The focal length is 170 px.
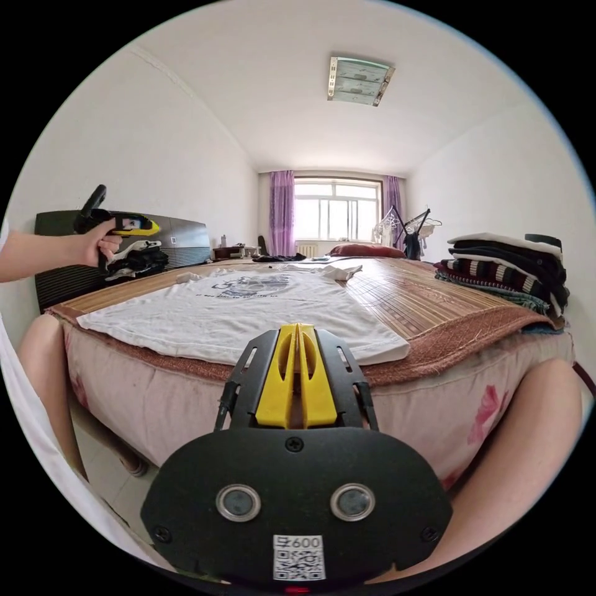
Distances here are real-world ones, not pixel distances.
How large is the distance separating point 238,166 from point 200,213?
1867 mm

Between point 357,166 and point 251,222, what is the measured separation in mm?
3146

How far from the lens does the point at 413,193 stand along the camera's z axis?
10.816 feet

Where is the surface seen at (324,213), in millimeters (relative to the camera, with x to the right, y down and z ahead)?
(703, -2586, 4459)

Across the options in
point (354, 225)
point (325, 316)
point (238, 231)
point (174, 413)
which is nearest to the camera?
point (174, 413)

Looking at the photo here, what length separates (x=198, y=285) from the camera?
0.54 metres

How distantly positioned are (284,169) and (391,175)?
293.8 cm

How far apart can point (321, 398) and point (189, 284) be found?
0.65 m

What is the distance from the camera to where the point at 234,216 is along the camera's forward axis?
10.617ft

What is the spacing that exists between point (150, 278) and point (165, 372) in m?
1.00

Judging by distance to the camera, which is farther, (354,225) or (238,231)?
(354,225)

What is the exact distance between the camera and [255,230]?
4.41 m

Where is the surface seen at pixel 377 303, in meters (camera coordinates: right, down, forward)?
(0.158, -0.005, 0.331)

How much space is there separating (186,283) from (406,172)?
5.41 m

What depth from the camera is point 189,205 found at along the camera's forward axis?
190.5cm

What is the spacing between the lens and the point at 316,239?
461.4 centimetres

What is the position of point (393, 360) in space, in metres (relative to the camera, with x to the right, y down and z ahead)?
(0.095, 0.055, 0.157)

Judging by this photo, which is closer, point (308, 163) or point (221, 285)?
point (221, 285)

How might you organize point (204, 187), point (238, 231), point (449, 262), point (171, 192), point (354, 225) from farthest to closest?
point (354, 225), point (238, 231), point (204, 187), point (171, 192), point (449, 262)

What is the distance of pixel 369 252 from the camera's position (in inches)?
62.42

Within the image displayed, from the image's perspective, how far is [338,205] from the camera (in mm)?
4365

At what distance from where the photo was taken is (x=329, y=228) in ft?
15.01

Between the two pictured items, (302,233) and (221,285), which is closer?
(221,285)
